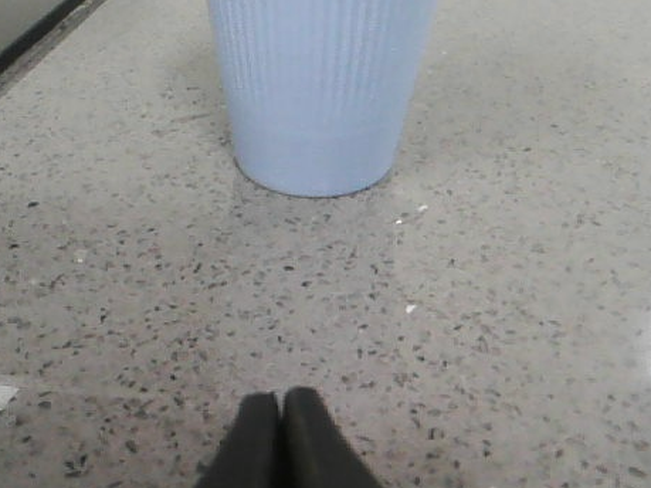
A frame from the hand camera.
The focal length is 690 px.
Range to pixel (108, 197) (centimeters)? 22.6
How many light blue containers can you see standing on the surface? There is one light blue container.
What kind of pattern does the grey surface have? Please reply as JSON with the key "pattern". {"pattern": "speckled"}
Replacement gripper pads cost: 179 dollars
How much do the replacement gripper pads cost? 179 dollars
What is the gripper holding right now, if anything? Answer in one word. Nothing
